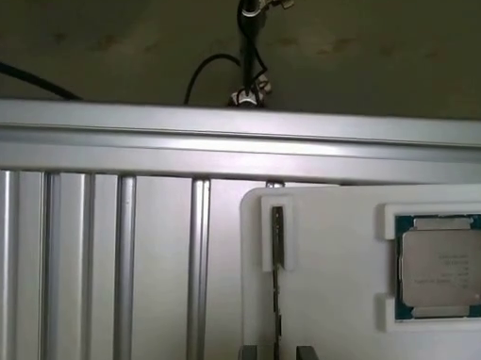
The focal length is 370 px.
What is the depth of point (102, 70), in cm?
105.0
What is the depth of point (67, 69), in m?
1.05
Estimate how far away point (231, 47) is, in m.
1.06
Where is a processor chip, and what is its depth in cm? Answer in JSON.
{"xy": [440, 247], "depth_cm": 18.1}
